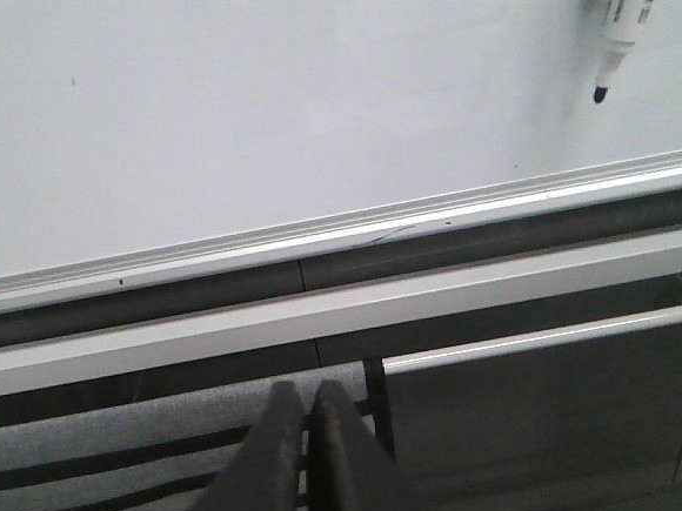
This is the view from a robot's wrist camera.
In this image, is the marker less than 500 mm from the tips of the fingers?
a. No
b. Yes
b
